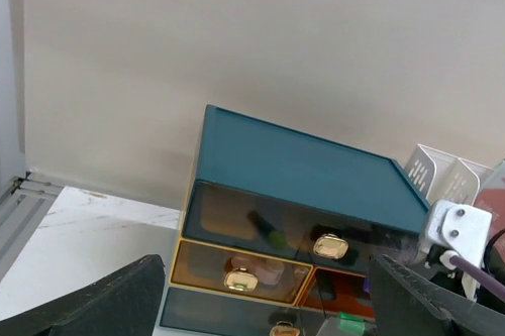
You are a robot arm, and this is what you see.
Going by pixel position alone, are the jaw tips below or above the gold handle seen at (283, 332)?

above

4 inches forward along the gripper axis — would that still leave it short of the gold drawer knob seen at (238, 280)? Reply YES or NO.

YES

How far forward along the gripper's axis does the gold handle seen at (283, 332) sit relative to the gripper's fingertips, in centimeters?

around 13.4 centimeters

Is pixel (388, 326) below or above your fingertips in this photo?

below

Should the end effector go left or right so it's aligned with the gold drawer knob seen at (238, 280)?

left

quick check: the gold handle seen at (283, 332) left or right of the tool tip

right

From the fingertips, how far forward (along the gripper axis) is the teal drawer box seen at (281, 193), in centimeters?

around 21.5 centimeters

